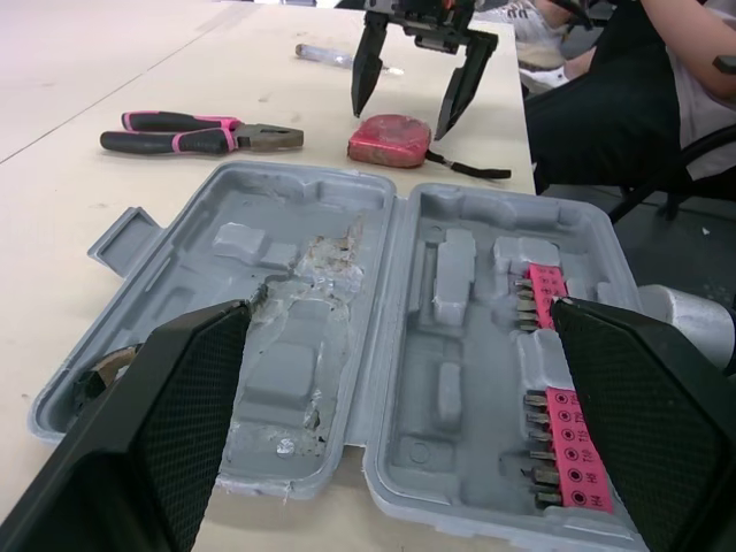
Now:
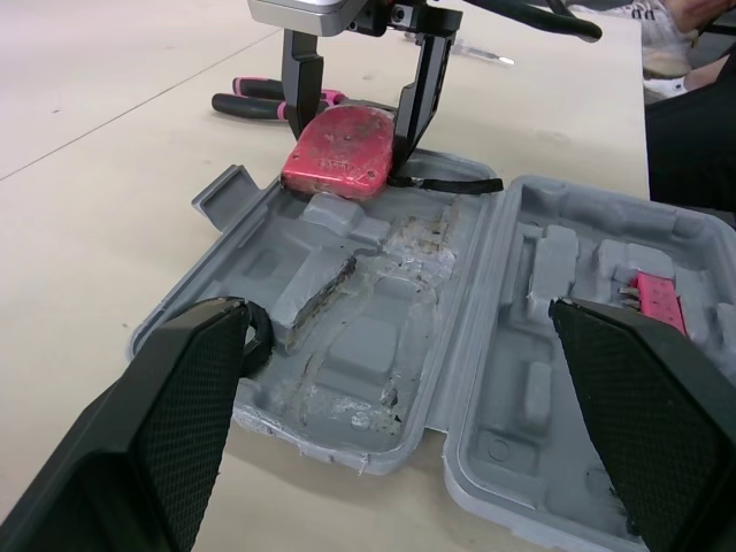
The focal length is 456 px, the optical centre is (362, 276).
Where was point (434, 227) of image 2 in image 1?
[342, 244]
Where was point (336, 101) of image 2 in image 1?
[232, 128]
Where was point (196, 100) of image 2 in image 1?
[81, 141]
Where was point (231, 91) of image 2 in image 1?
[121, 127]
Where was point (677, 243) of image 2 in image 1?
[562, 231]
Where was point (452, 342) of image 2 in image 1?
[365, 356]
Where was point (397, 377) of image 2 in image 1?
[318, 398]
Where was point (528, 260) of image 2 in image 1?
[432, 265]
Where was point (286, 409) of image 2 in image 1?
hidden
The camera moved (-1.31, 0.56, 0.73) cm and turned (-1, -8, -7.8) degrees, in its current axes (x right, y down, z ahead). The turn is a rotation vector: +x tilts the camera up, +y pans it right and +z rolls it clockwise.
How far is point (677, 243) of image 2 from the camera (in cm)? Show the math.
In image 1: (562, 231)
Lens distortion: too large to triangulate
Depth by eye ~ 24.8 cm
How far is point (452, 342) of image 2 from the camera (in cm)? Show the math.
In image 1: (365, 356)
Lens distortion: small
Corrected for the turn = (365, 356) rotated by (1, 8, 7.8) degrees = (418, 353)
Shift in x = 418 - 452 = -34 px
Pixels from centre = 418 - 362 = 56 px
Depth = (focal length * move right - pixels from centre * move ahead) / shift = (456 * (-1.31) - 56 * 0.73) / (-34) = (-597.36 - 40.88) / (-34) = -638.24 / (-34) = 18.8 cm
